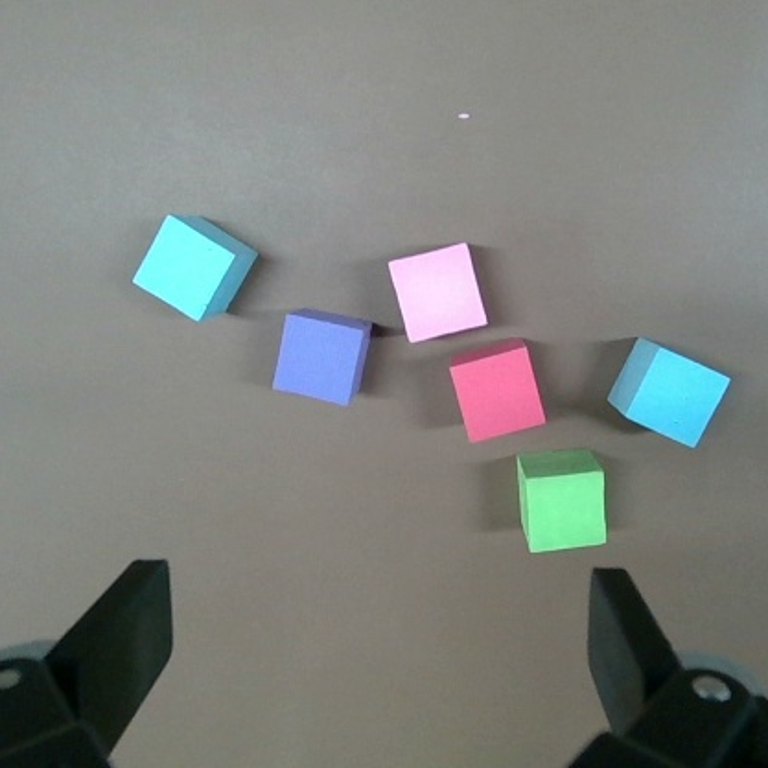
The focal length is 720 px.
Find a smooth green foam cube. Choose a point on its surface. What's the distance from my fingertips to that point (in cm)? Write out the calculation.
Where the fingertips would meet: pixel (380, 603), depth: about 16.4 cm
Smooth green foam cube: pixel (560, 483), depth: about 54.4 cm
Forward = object depth - fingertip depth = 54.4 - 16.4 = 38.0 cm
Right of the fingertips: about 11.3 cm
Down from the fingertips: about 5.2 cm
Distance = sqrt(forward^2 + right^2 + down^2) = sqrt(38.0^2 + 11.3^2 + 5.2^2) = 40.0 cm
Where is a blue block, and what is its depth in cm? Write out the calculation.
Pixel: (663, 391)
Opposite edges: (620, 371), (712, 414)
Apparent span = sqrt((712 - 620)^2 + (414 - 371)^2) = 102 px
Real span: about 7.6 cm
Depth = focal length * real span / apparent span = 720 * 7.6 / 102 = 53.6 cm
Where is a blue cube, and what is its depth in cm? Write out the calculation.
Pixel: (323, 345)
Opposite edges: (281, 347), (364, 365)
Apparent span = sqrt((364 - 281)^2 + (365 - 347)^2) = 85 px
Real span: about 6.4 cm
Depth = focal length * real span / apparent span = 720 * 6.4 / 85 = 54.2 cm
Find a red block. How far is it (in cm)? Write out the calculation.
Pixel: (496, 385)
Opposite edges: (486, 349), (507, 431)
Apparent span = sqrt((507 - 486)^2 + (431 - 349)^2) = 85 px
Real span: about 6.4 cm
Depth = focal length * real span / apparent span = 720 * 6.4 / 85 = 54.2 cm
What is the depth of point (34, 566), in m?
0.630
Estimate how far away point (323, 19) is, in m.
0.563
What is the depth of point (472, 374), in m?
0.538
